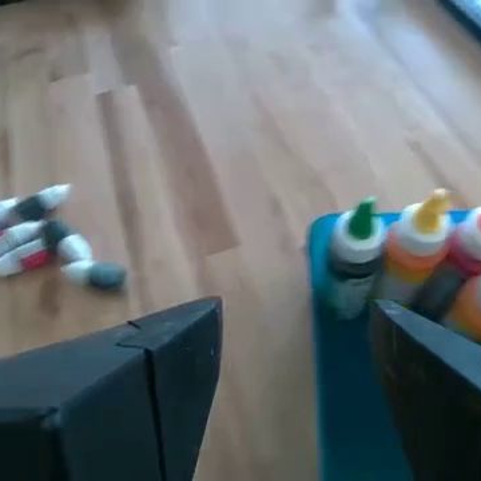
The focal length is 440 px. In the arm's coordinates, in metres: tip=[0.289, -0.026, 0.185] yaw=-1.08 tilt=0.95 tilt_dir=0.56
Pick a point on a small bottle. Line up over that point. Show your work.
Small bottle: pixel (357, 238)
Going straight down, the gripper lands at: (307, 446)
Error right in the picture ≈ 0.033 m
Error up in the picture ≈ 0.090 m
Picture right, in the arm's axes = (cos(yaw), sin(yaw)) = (cos(-1.08), sin(-1.08)) = (0.471, -0.882)
Picture up, in the arm's axes = (-sin(yaw), cos(yaw)) = (0.882, 0.471)
Move = error right × picture right + error up × picture up = 0.033 × (0.471, -0.882) + 0.090 × (0.882, 0.471) = (0.095, 0.013) m
New position = tip + move = (0.289, -0.026) + (0.095, 0.013) = (0.384, -0.013) m
Length of the move = √(0.095² + 0.013²) = 0.096 m
Lined up already (within 0.02 m)? 0.096 ≥ 0.02, so no
